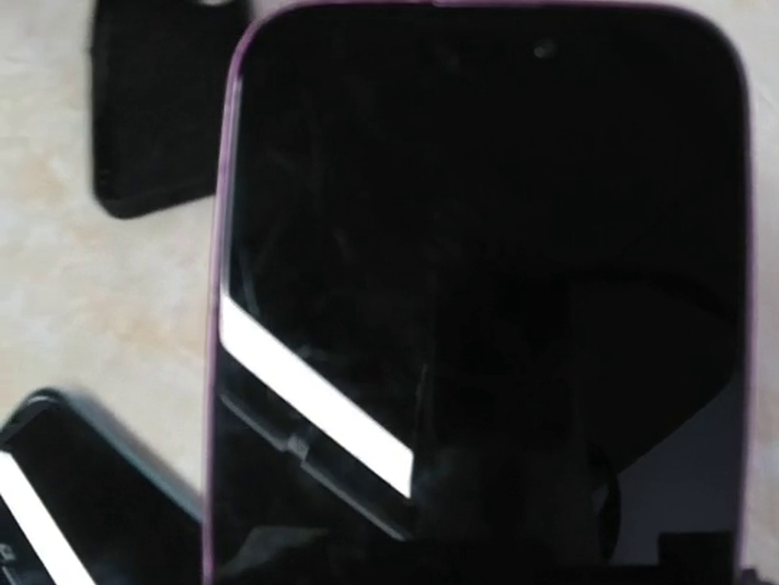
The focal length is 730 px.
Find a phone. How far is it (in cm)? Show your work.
Position in the image: (483, 242)
Opposite edges: (214, 293), (747, 303)
Span in pixels = sqrt((747 - 214)^2 + (303 - 293)^2) = 533 px
Actual span: about 6.9 cm
Distance = focal length * actual span / span in pixels = 730 * 6.9 / 533 = 9.5 cm
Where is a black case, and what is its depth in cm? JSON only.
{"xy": [161, 51], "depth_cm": 31.2}
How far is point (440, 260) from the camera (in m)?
0.093
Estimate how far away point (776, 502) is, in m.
0.208
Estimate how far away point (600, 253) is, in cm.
9.2
